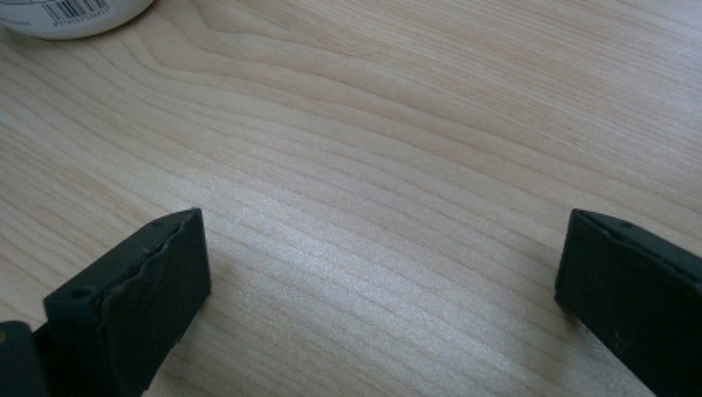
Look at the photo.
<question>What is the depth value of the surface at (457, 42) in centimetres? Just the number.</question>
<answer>13.6</answer>
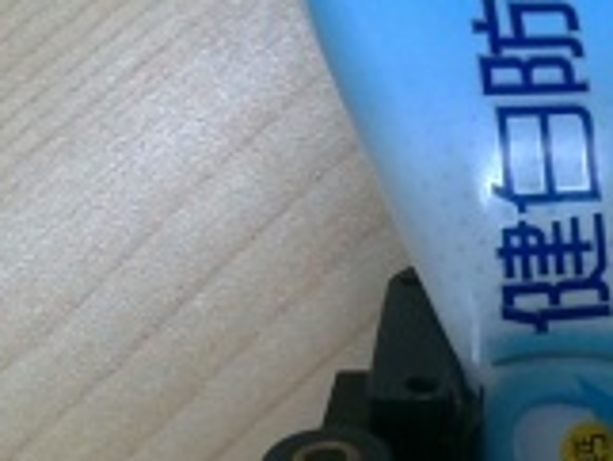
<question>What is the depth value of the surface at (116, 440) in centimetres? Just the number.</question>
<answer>13.1</answer>
